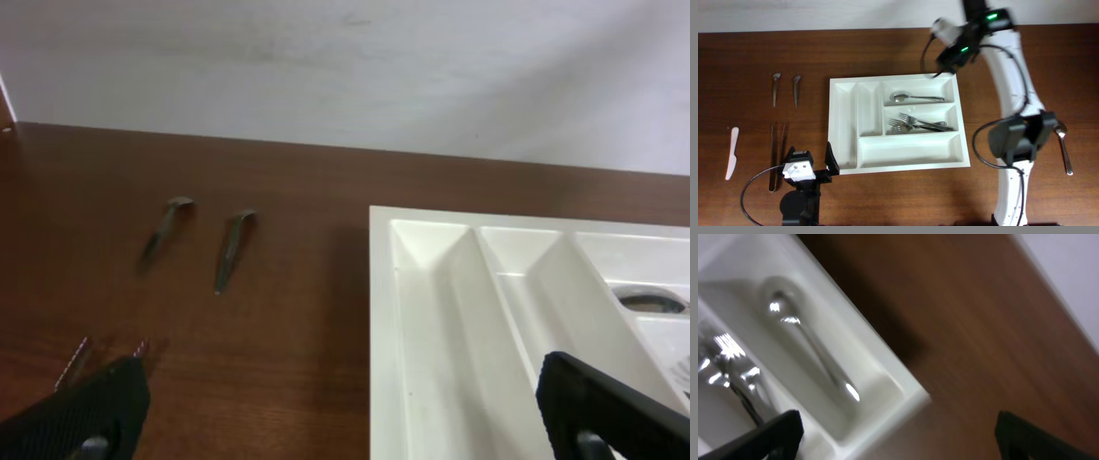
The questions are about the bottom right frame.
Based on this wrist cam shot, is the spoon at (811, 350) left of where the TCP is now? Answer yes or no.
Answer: Yes
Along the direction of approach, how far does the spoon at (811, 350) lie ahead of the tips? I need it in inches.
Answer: 6.6 in
